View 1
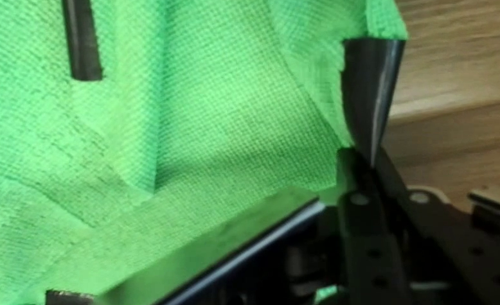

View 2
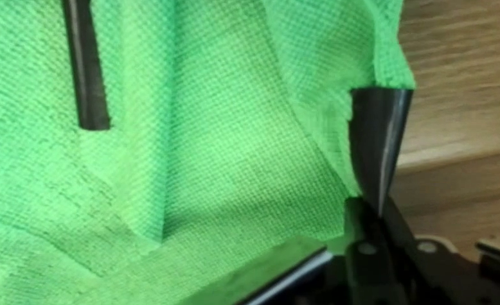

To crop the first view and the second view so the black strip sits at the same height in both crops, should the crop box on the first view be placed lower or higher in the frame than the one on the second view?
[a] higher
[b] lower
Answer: a
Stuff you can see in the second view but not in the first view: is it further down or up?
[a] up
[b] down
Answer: a
